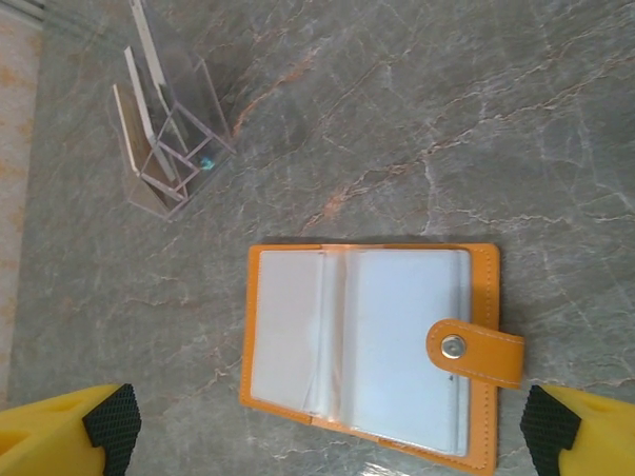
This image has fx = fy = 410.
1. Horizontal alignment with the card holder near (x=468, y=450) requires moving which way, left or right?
Right, that's it.
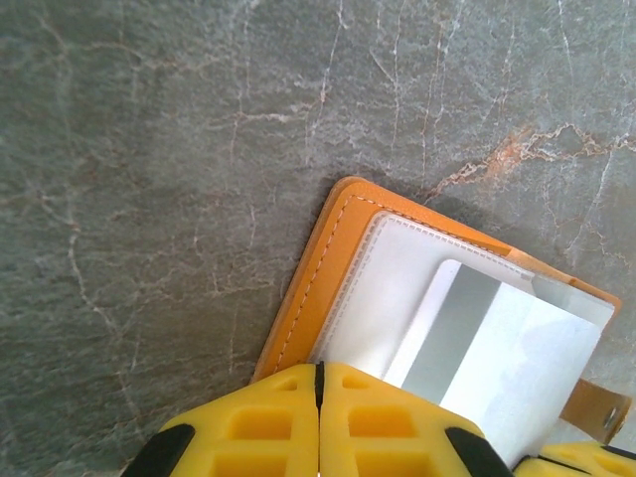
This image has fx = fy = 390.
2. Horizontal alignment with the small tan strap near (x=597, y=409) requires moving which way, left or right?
Right, that's it.
